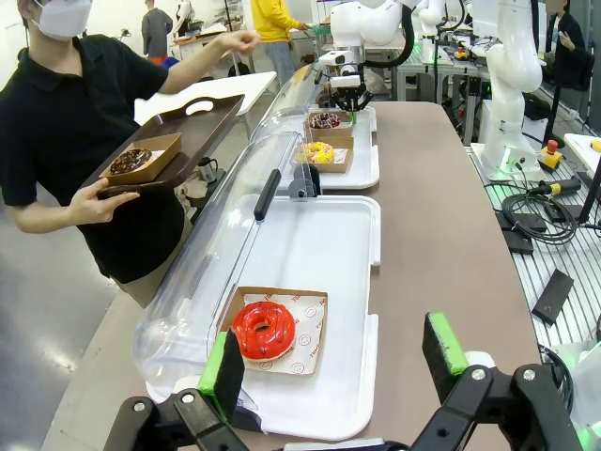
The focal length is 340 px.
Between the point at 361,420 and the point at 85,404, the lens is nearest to the point at 361,420.
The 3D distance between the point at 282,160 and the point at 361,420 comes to 14.5 in.
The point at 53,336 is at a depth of 60.9 in.
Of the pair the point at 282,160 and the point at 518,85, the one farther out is the point at 518,85.
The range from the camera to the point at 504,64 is 30.0 in.
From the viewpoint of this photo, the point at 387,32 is 28.6 in away.
